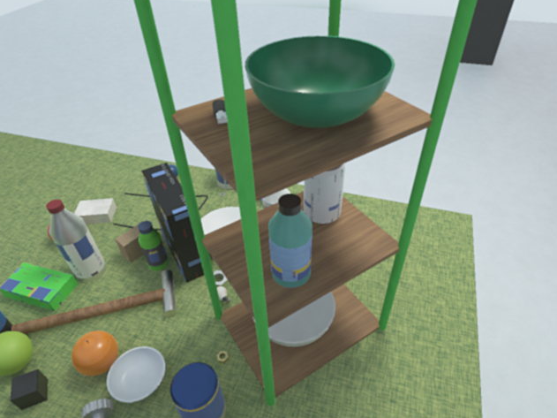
In the comparison between the box at pixel (175,219) and the spot at (133,209), the closer to the camera is the box at pixel (175,219).
Checking the bowl at pixel (136,374) against the can at pixel (199,397), the farther from the camera turns out to be the bowl.
The camera is separated from the hammer at pixel (108,307) by 81.9 cm.
From the viewpoint of this photo, the spot at (330,306) is 76.6 cm away.
Looking at the spot at (282,391) and the spot at (203,109), the one further back is the spot at (282,391).
From the camera's viewpoint, the closer of the spot at (304,394) and the spot at (250,246) is the spot at (250,246).
The box at pixel (175,219) and the hammer at pixel (108,307) are 24.8 cm apart.
The range from the camera to the spot at (449,160) is 230.4 cm.
